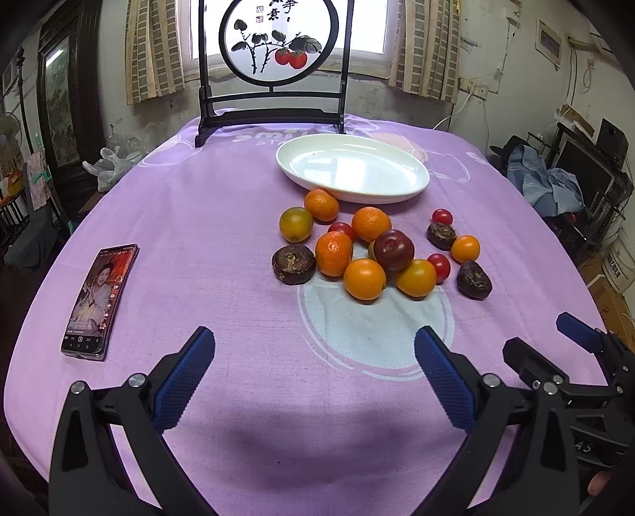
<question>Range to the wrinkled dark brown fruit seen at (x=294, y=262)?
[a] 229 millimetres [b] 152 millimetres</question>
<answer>[a] 229 millimetres</answer>
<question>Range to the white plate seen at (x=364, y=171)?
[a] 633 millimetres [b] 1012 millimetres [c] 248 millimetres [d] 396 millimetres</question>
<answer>[d] 396 millimetres</answer>
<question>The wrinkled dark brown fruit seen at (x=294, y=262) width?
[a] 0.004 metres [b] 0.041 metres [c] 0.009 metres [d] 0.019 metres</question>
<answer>[b] 0.041 metres</answer>
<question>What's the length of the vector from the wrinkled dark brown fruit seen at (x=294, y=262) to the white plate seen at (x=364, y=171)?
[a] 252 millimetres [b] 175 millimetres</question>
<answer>[a] 252 millimetres</answer>
